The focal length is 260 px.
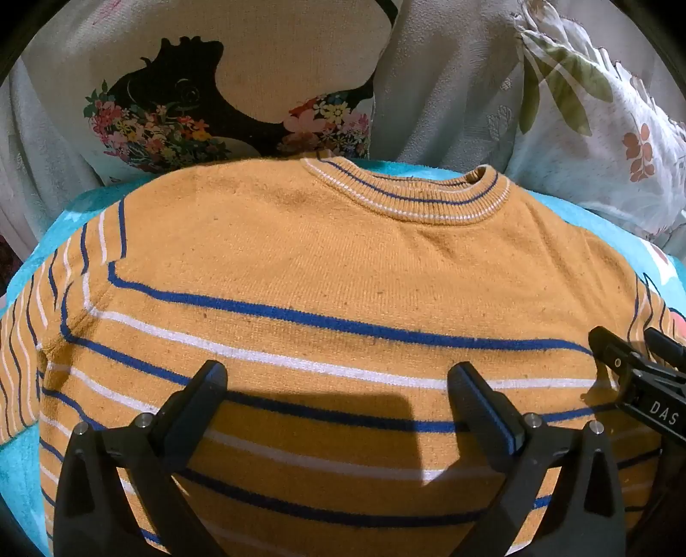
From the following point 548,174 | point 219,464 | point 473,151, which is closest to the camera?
point 219,464

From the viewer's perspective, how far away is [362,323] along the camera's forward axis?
4.60 inches

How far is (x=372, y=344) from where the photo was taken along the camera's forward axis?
11.3cm

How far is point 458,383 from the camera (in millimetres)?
95

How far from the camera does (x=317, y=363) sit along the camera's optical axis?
110mm

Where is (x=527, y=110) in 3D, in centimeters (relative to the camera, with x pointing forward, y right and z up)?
(14.9, 16.5, 15.5)

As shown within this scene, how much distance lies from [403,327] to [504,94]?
241mm

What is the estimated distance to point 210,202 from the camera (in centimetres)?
15.5

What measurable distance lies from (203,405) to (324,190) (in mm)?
128

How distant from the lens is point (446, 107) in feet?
0.641

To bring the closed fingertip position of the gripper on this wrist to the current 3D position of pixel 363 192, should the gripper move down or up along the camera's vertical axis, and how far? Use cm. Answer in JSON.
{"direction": "up", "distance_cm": 9.0}

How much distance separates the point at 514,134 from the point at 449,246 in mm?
168

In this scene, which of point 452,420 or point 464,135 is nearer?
point 452,420

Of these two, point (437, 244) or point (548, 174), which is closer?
point (437, 244)

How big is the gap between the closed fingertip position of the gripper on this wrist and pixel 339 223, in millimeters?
72

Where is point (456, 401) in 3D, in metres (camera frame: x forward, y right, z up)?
(0.096, 0.049, -0.048)

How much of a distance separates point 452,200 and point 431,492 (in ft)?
0.490

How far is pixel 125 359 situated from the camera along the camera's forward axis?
10.3 centimetres

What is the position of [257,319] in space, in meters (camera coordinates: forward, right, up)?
(0.118, -0.038, -0.015)

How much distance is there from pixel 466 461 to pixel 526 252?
4.75 inches

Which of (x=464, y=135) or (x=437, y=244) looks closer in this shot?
(x=437, y=244)

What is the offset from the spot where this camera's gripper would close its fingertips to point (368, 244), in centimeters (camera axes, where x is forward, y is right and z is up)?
(0.9, 1.5, 5.8)

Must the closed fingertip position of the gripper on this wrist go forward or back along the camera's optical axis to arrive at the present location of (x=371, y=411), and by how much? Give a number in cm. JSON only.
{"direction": "back", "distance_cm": 3.0}

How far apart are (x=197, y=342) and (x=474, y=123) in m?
0.296

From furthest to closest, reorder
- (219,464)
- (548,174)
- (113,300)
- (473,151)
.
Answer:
(473,151), (548,174), (113,300), (219,464)

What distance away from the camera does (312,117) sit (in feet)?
0.552

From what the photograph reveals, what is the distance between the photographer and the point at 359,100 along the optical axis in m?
0.171
